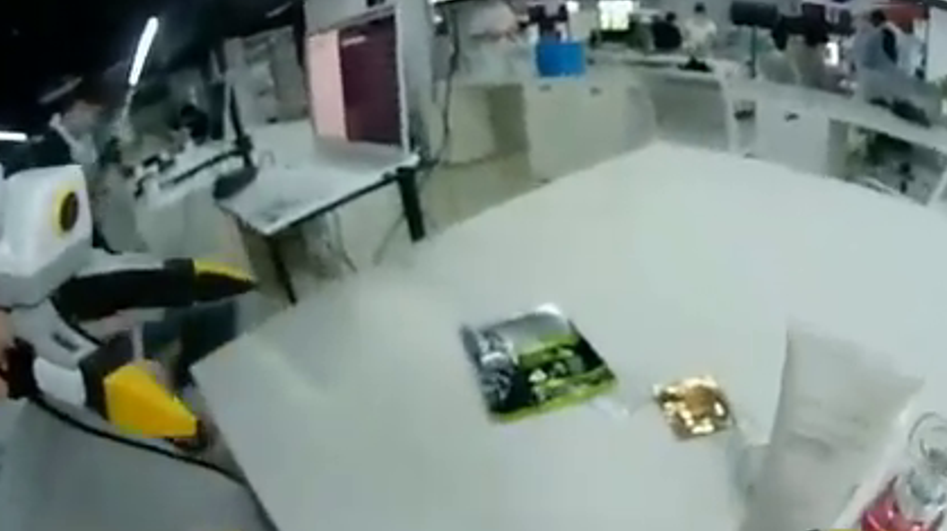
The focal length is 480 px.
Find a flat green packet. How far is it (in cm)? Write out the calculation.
Position in the image: (536, 360)
Edge pixels: (478, 375), (590, 346)
Span in the image = sqrt((590 - 478)^2 + (375 - 346)^2) = 116 px
Actual span ≈ 11.3 cm
Depth = focal length * actual span / span in the image = 480 * 11.3 / 116 = 46.8 cm
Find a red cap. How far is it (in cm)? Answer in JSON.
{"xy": [918, 482], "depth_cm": 13.5}
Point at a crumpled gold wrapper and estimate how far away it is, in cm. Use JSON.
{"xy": [690, 405], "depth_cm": 39.5}
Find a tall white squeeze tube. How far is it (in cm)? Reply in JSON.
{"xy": [810, 459], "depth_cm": 17.5}
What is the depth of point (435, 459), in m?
0.375
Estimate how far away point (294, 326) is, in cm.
57.1
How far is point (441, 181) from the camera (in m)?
3.516
